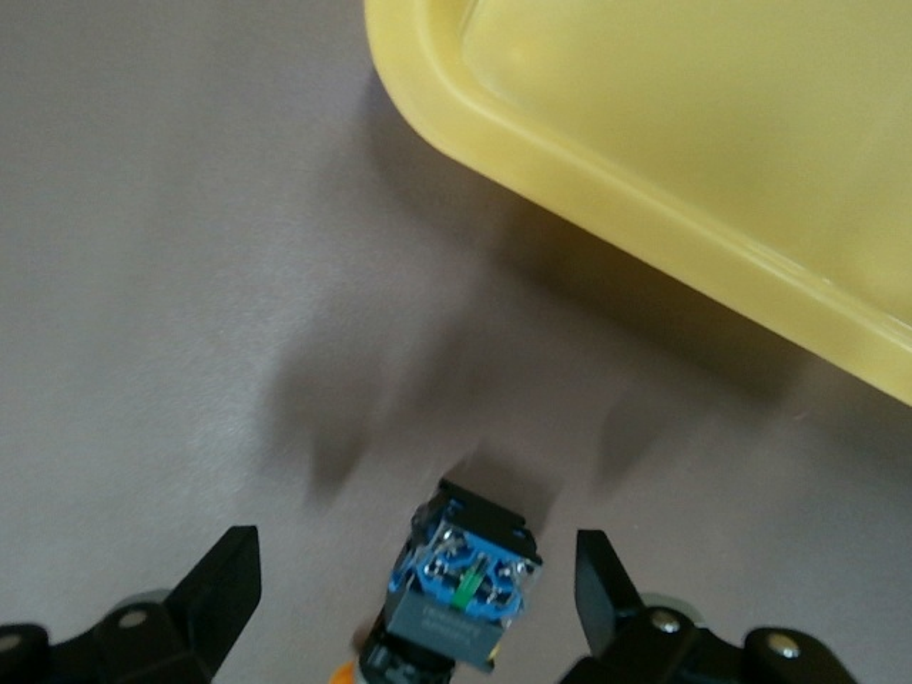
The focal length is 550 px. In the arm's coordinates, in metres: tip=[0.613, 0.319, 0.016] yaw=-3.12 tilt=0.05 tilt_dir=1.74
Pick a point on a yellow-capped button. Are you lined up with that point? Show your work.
Yellow-capped button: pixel (459, 597)
Where the gripper would land: (423, 544)
Offset right in the picture ~ 0.011 m
Offset up in the picture ~ -0.009 m
Picture right, in the arm's axes = (cos(yaw), sin(yaw)) = (cos(-3.12), sin(-3.12)) = (-1.000, -0.022)
Picture up, in the arm's axes = (-sin(yaw), cos(yaw)) = (0.022, -1.000)
Move = offset right * picture right + offset up * picture up = 0.011 * (-1.000, -0.022) + (-0.009) * (0.022, -1.000) = (-0.011, 0.009) m
Goal = tip + move = (0.613, 0.319) + (-0.011, 0.009) = (0.602, 0.328) m
Length of the move = sqrt((-0.011)**2 + 0.009**2) = 0.014 m
Lined up (within 0.02 m)? 0.014 < 0.02, so yes
